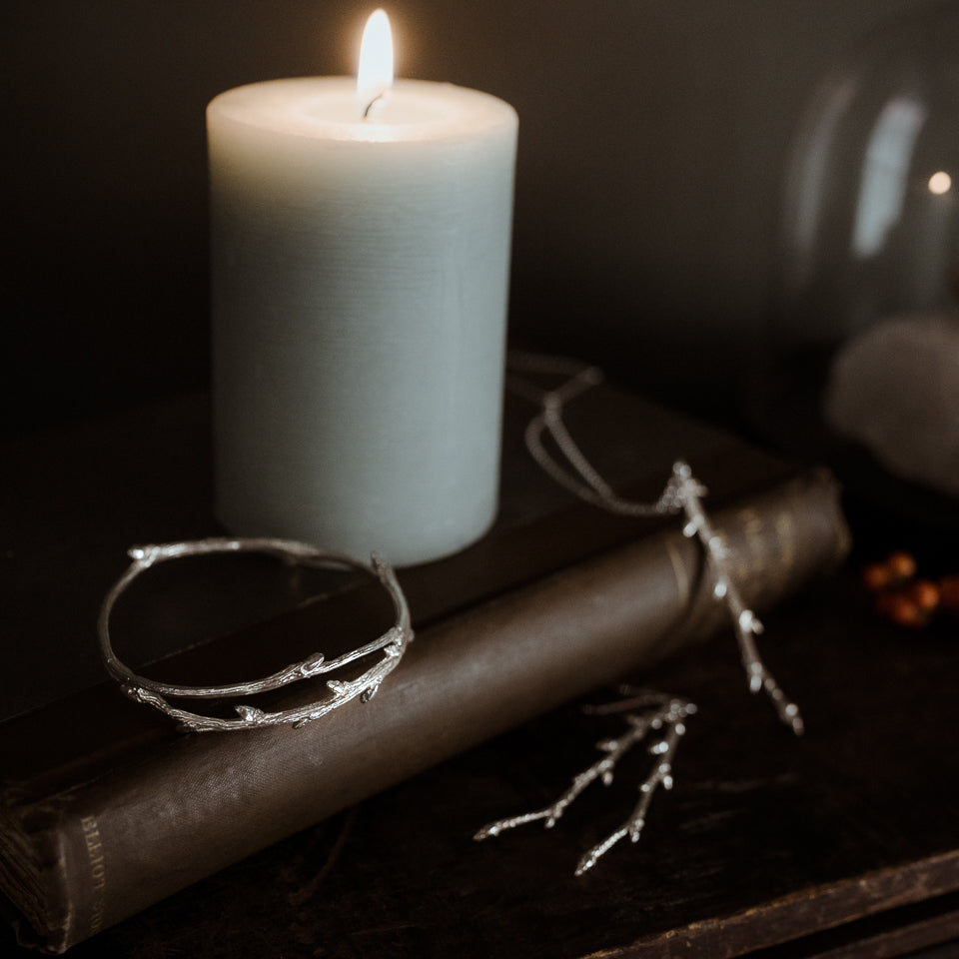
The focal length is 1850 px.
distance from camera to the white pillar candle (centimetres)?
39.8 cm.

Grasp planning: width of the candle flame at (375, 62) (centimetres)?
0.7 cm.

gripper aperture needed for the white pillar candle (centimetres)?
6.3 cm.

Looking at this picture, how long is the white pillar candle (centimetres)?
10.3 cm.

